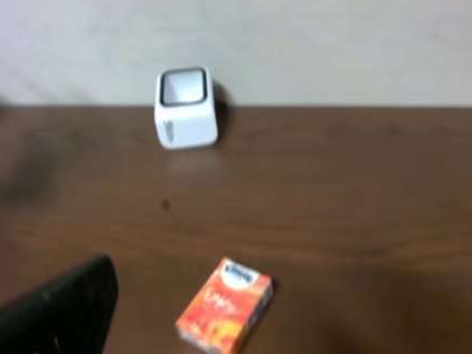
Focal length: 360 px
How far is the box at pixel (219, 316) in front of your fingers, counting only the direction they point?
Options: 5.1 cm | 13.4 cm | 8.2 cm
13.4 cm
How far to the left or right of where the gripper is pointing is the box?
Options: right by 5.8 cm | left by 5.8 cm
left by 5.8 cm
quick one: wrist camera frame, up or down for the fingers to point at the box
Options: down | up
down
